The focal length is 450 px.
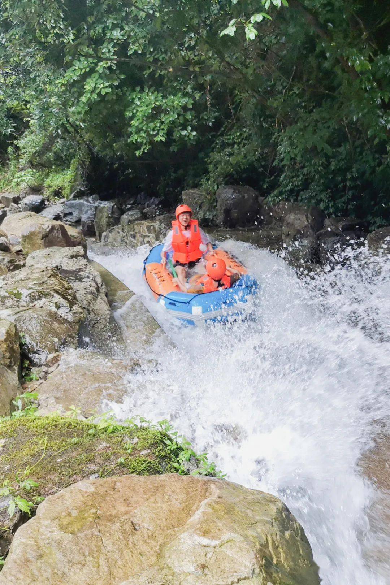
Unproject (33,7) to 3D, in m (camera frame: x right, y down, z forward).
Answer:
(-2.83, -5.01, 7.98)

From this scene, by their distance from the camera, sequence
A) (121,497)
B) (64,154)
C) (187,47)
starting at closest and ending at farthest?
1. (121,497)
2. (187,47)
3. (64,154)

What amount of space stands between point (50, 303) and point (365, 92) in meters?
5.02

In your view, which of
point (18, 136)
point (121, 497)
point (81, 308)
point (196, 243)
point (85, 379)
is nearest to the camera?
point (121, 497)

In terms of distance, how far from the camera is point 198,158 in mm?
13109

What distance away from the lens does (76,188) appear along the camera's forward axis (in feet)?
49.8

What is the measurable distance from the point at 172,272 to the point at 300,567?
5.76m

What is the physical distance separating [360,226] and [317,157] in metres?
1.62

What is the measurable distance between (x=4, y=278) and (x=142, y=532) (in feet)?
15.6

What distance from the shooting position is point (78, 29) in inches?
380

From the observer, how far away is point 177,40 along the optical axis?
855 centimetres

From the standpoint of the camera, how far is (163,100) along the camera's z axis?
1022 cm

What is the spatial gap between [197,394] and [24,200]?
13364mm

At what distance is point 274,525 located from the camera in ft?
5.65

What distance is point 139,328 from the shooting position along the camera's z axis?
5.95 meters

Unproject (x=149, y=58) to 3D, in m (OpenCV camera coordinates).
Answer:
(-0.97, -5.00, 9.70)

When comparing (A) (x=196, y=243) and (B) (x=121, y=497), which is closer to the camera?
(B) (x=121, y=497)

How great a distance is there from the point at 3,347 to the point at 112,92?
27.0ft

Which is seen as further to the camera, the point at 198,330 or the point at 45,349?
the point at 198,330

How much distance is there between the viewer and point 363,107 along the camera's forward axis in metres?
6.16

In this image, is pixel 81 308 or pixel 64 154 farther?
pixel 64 154

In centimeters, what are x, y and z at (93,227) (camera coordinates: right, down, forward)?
(-301, -193, 1344)

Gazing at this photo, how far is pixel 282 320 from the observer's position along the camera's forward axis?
20.6ft
